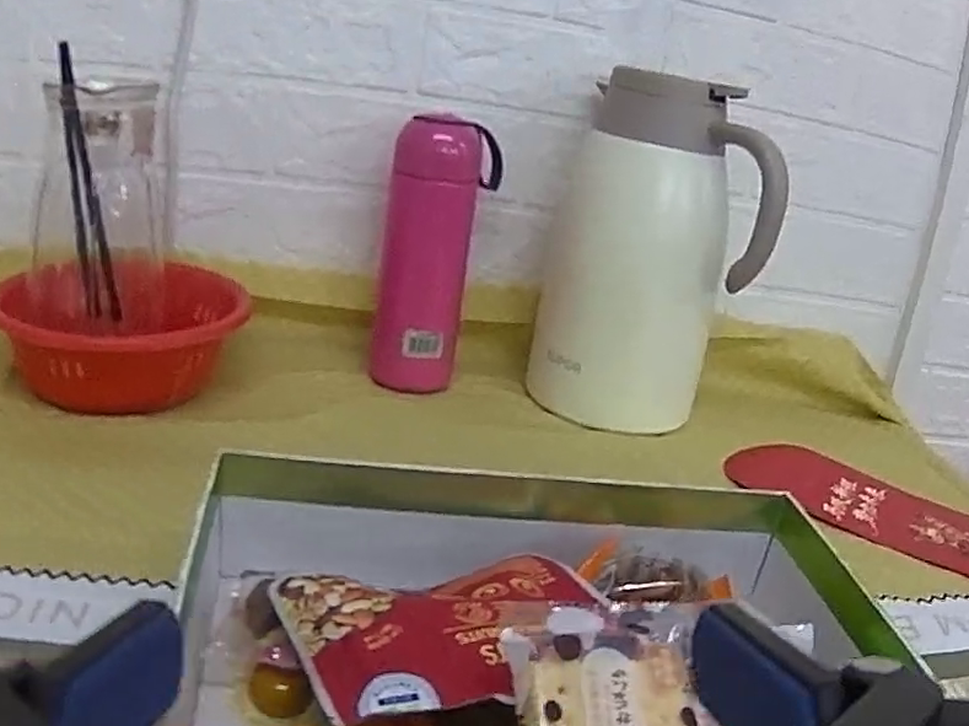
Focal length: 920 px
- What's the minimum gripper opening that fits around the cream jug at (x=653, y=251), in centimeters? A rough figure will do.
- 15 centimeters.
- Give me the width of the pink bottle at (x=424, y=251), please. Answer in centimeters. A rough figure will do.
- 6 centimeters.
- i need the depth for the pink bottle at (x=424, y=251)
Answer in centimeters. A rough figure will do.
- 64 centimeters.
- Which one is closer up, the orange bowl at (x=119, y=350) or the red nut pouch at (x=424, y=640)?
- The red nut pouch.
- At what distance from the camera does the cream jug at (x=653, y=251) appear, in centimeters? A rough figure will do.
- 62 centimeters.
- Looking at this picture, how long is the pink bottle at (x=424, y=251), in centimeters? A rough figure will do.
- 20 centimeters.
